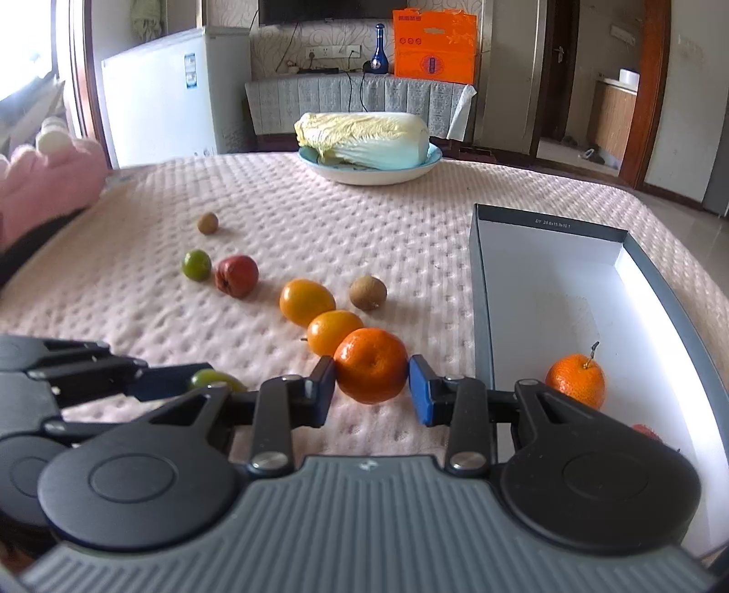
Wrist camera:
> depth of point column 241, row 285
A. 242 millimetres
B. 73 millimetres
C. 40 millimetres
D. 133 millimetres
A. 242 millimetres
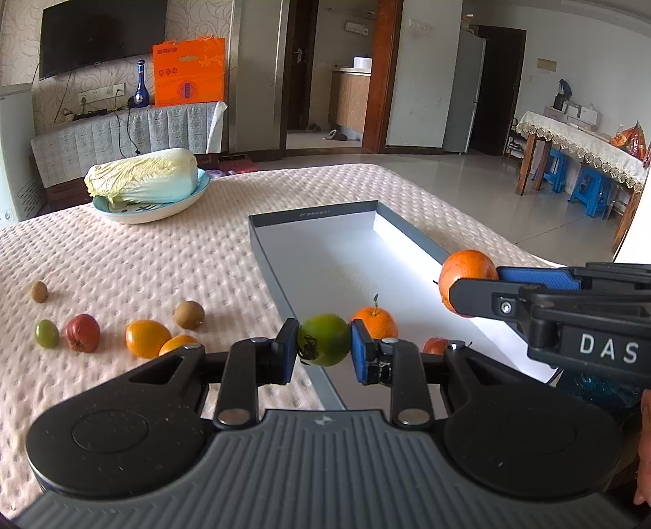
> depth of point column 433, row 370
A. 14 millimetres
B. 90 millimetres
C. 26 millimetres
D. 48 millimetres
B. 90 millimetres
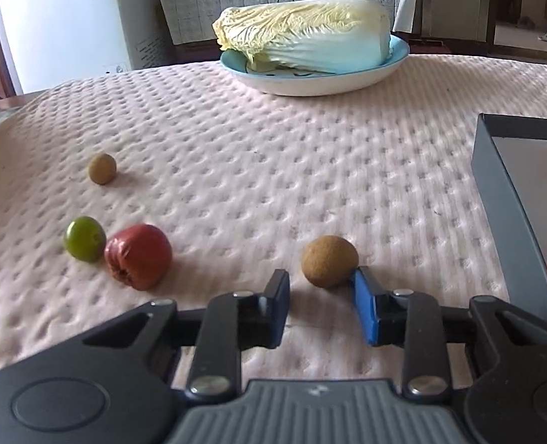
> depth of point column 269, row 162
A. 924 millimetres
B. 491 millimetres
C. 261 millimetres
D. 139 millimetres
C. 261 millimetres
